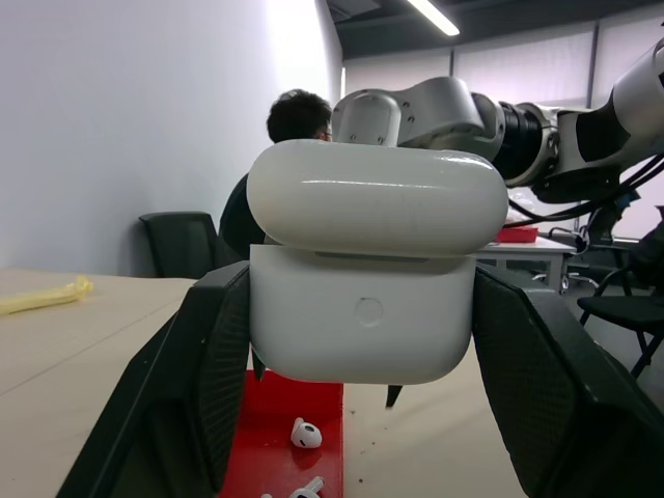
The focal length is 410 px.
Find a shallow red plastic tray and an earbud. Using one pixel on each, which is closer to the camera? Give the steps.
Shallow red plastic tray: at (280, 474), depth ≈ 23.8 cm
Earbud: at (305, 435), depth ≈ 26.3 cm
Comparison: 23.8 < 26.3
Closer: shallow red plastic tray
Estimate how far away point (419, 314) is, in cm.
8.8
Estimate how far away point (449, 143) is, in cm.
26.9
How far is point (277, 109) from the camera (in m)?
1.198
